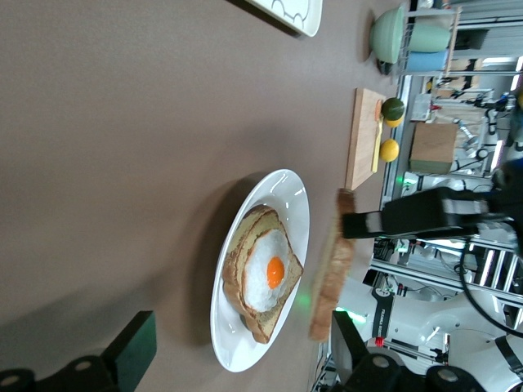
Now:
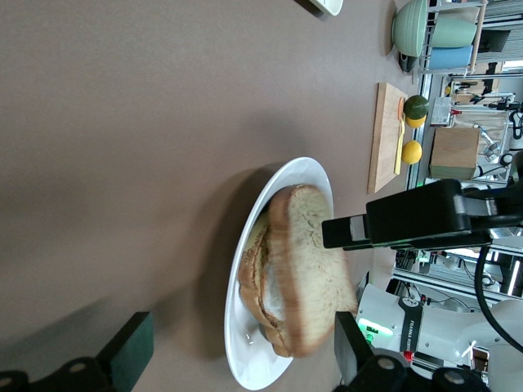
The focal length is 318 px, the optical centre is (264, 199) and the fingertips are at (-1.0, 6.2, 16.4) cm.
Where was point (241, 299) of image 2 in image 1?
[225, 294]
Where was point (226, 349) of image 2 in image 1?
[212, 337]
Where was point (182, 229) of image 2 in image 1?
[173, 234]
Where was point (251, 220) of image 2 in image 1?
[234, 226]
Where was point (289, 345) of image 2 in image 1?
[267, 333]
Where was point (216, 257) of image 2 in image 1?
[203, 258]
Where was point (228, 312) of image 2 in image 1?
[213, 305]
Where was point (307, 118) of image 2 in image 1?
[287, 129]
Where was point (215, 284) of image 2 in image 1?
[202, 282]
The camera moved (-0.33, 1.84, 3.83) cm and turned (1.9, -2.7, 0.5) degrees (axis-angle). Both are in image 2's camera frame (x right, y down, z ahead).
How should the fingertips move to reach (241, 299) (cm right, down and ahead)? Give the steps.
In image 1: (225, 294)
Lens distortion: small
Without the rotation = (225, 294) rotated by (-1.9, 2.7, -0.5) degrees = (241, 305)
Disparity in y = 305 - 299 = 6 px, too small to triangulate
Depth ≈ 28.1 cm
Right of the camera = (x - centre x) · depth / focal length = (241 - 264) · 28.1 / 318 = -2.0 cm
Down from the camera = (y - centre y) · depth / focal length = (299 - 199) · 28.1 / 318 = 8.8 cm
From the fingertips = (right, down, depth) - fingertips = (-2.0, 8.8, 28.1) - (-1.0, 6.2, 16.4) = (-1.0, 2.6, 11.7) cm
Between the fingers? no
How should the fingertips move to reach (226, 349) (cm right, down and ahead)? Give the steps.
In image 1: (212, 337)
Lens distortion: small
Without the rotation = (212, 337) rotated by (-1.9, 2.7, -0.5) degrees = (228, 349)
Disparity in x = 228 - 226 = 2 px, too small to triangulate
Depth ≈ 22.1 cm
Right of the camera = (x - centre x) · depth / focal length = (226 - 264) · 22.1 / 318 = -2.6 cm
Down from the camera = (y - centre y) · depth / focal length = (349 - 199) · 22.1 / 318 = 10.4 cm
From the fingertips = (right, down, depth) - fingertips = (-2.6, 10.4, 22.1) - (-1.0, 6.2, 16.4) = (-1.6, 4.2, 5.7) cm
Between the fingers? no
